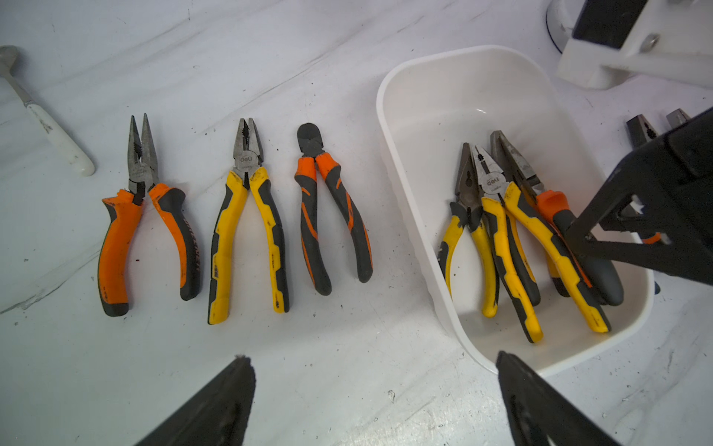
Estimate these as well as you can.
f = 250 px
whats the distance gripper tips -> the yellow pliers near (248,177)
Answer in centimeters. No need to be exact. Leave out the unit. 19
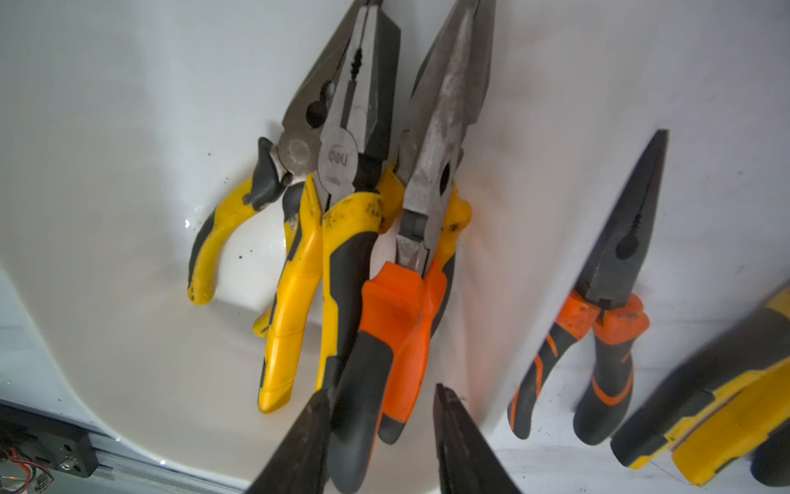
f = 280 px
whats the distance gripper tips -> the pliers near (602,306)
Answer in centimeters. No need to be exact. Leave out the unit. 11
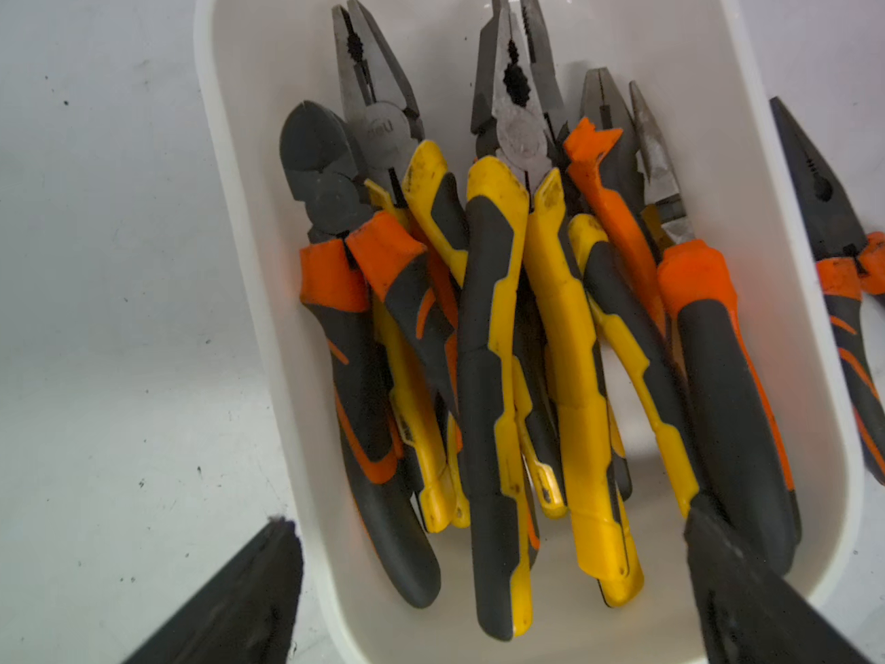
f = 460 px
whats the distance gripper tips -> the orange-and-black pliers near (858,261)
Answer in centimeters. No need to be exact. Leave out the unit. 19
